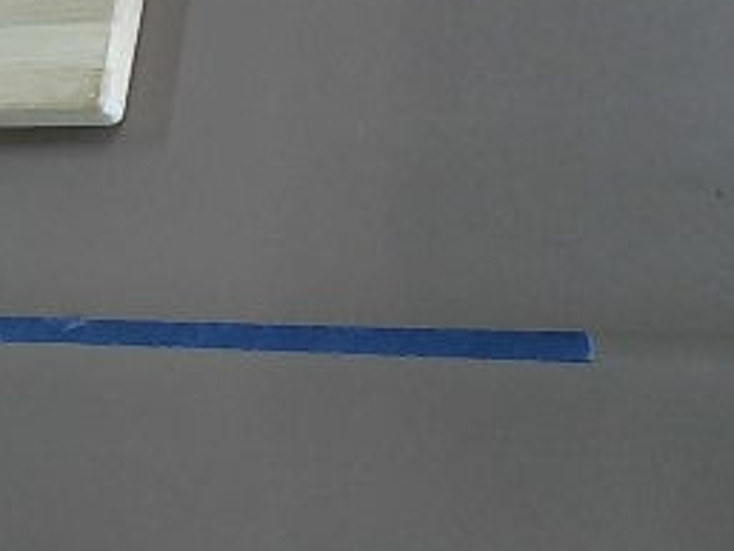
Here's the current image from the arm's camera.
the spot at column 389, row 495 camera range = 17 inches
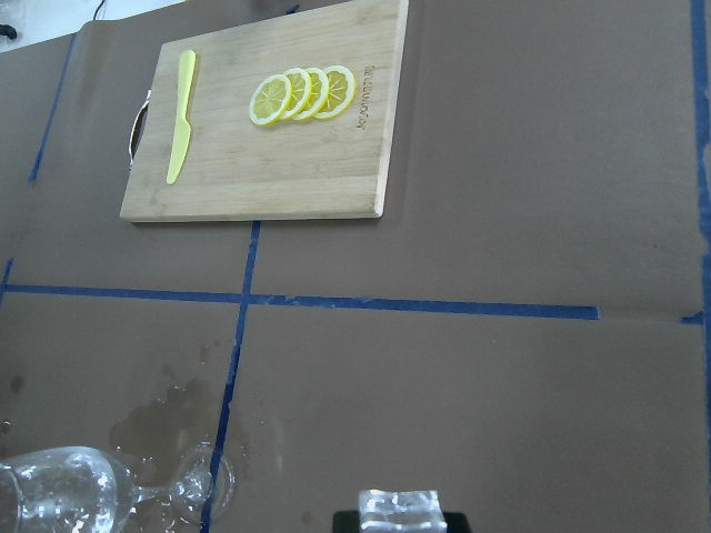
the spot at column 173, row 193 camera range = 23 inches
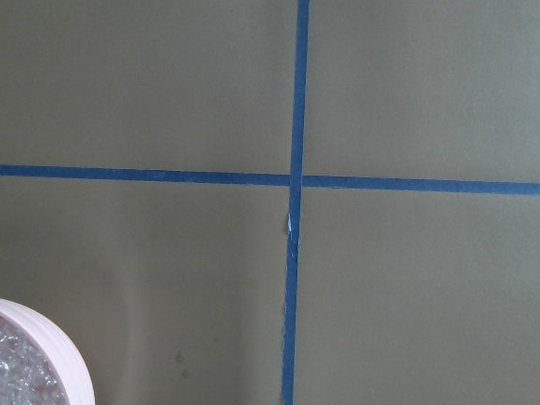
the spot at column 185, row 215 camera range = 15 inches
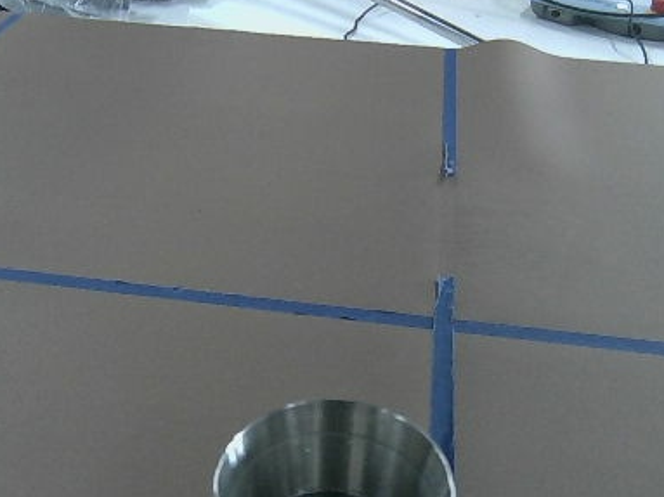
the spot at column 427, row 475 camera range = 7 inches
